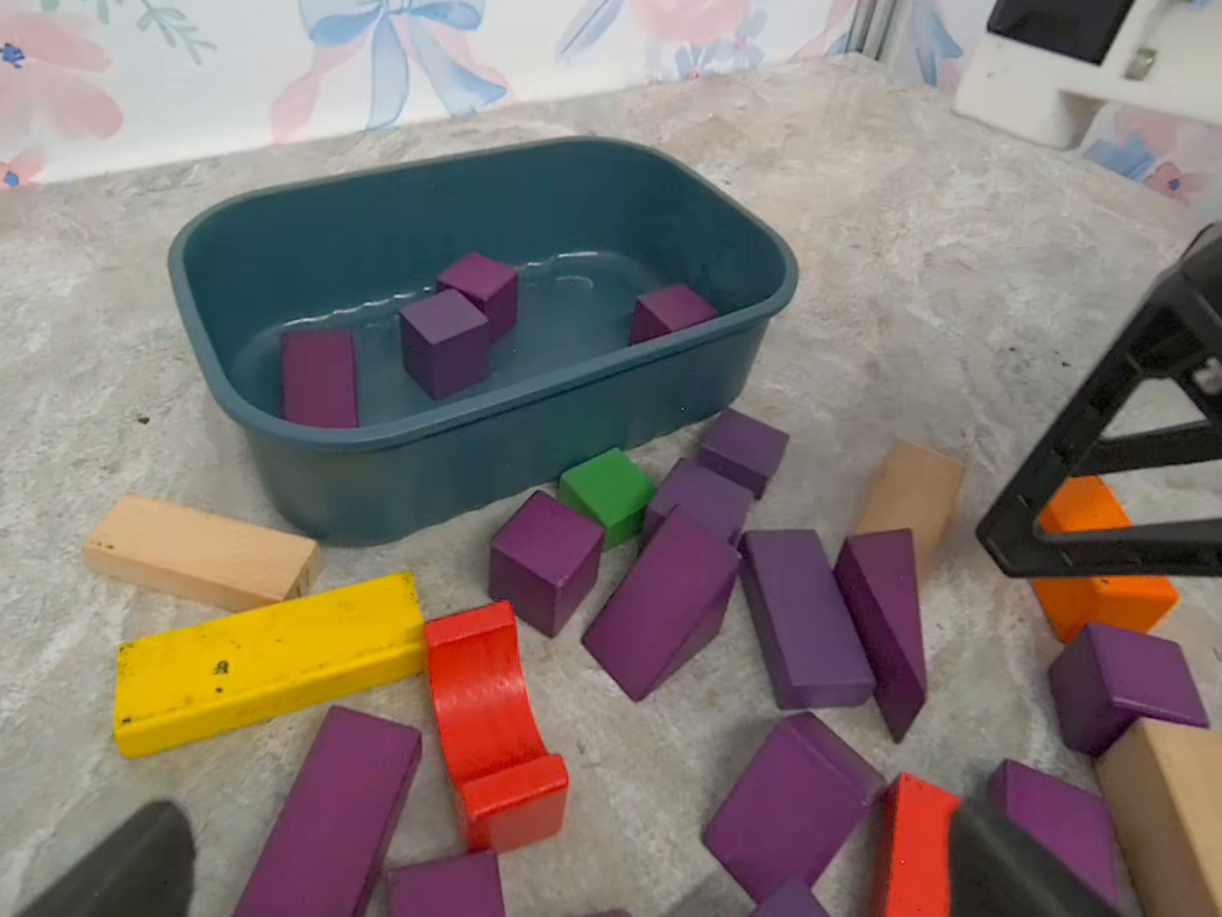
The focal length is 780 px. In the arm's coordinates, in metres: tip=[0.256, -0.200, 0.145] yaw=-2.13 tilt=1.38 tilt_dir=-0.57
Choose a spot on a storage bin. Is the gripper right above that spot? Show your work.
Storage bin: at (474, 461)
Where the gripper would land: below the image
Error right in the image ≈ -0.029 m
Error up in the image ≈ 0.158 m
Image right, in the arm's axes = (cos(yaw), sin(yaw)) = (cos(-2.13), sin(-2.13)) = (-0.531, -0.848)
Image up, in the arm's axes = (-sin(yaw), cos(yaw)) = (0.848, -0.531)
Move = error right * image right + error up * image up = -0.029 * (-0.531, -0.848) + 0.158 * (0.848, -0.531) = (0.149, -0.059) m
Target = tip + move = (0.256, -0.200) + (0.149, -0.059) = (0.405, -0.259) m
Distance to move = sqrt(0.149^2 + (-0.059)^2) = 0.160 m
Lined up (within 0.02 m)? 0.160 >= 0.02, so no
